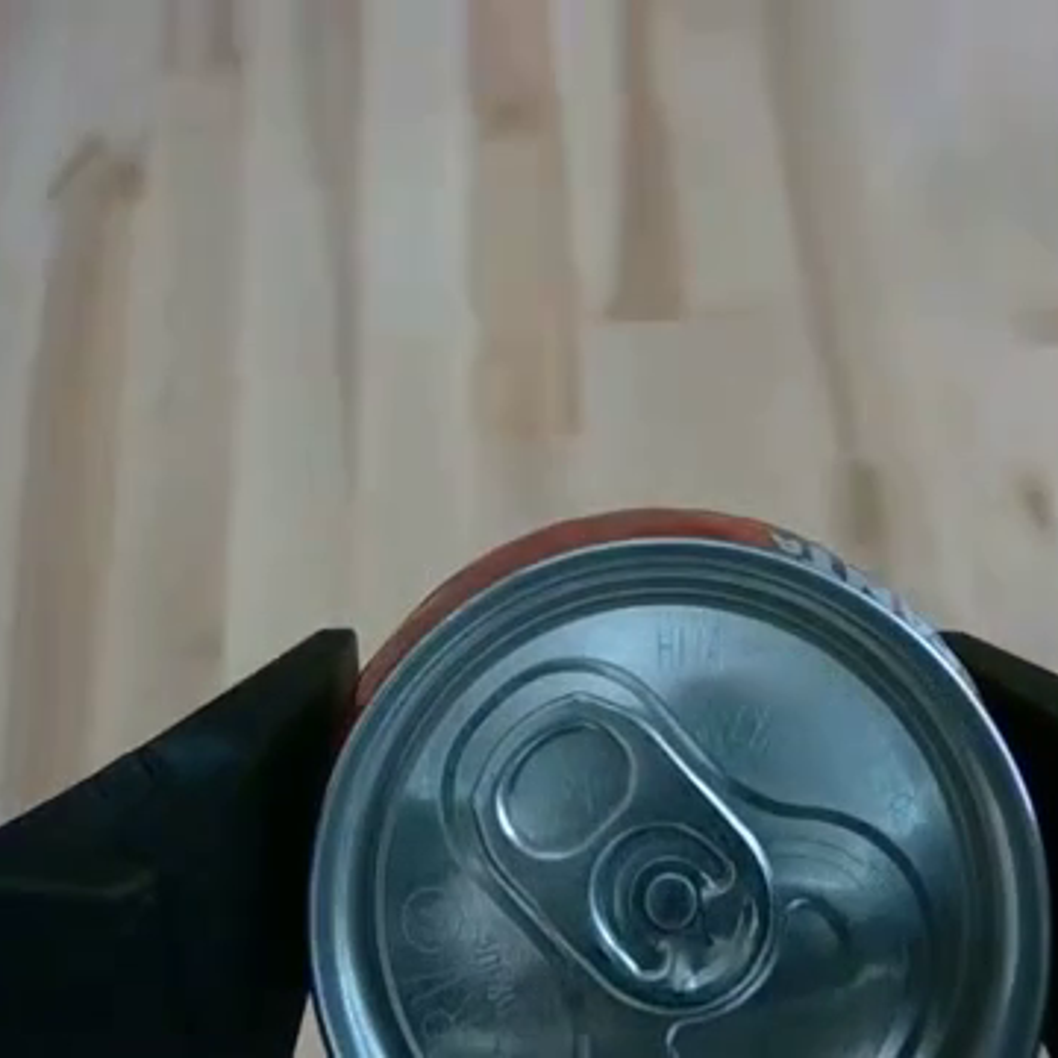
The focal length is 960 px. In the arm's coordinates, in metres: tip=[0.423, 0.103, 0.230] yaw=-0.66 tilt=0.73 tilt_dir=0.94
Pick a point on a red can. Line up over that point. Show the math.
Red can: pixel (674, 809)
Going straight down, the gripper lands at: (672, 681)
Offset right in the picture ≈ -0.002 m
Offset up in the picture ≈ -0.017 m
Picture right, in the arm's axes = (cos(yaw), sin(yaw)) = (cos(-0.66), sin(-0.66)) = (0.790, -0.613)
Picture up, in the arm's axes = (-sin(yaw), cos(yaw)) = (0.613, 0.790)
Move = offset right · picture right + offset up · picture up = -0.002 · (0.790, -0.613) + (-0.017) · (0.613, 0.790) = (-0.012, -0.012) m
Target = tip + move = (0.423, 0.103) + (-0.012, -0.012) = (0.411, 0.091) m
Length of the move = √((-0.012)² + (-0.012)²) = 0.017 m
Already lined up (within 0.02 m)? 0.017 < 0.02, so yes
